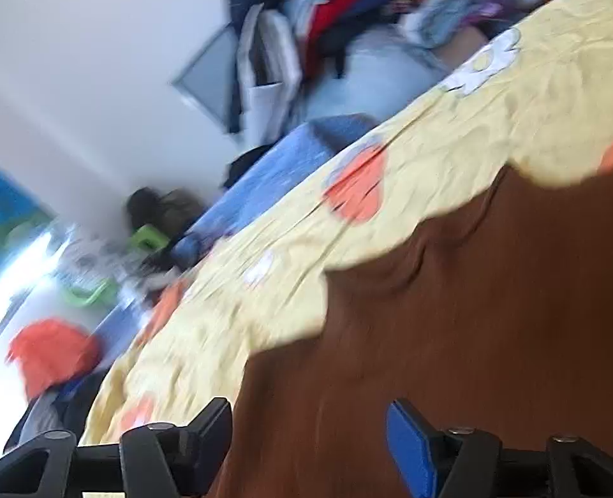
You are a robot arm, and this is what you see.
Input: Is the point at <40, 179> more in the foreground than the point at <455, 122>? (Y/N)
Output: N
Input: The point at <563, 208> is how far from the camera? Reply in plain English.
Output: 0.22 m.
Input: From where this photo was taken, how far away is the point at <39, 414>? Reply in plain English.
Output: It's about 0.92 m away.
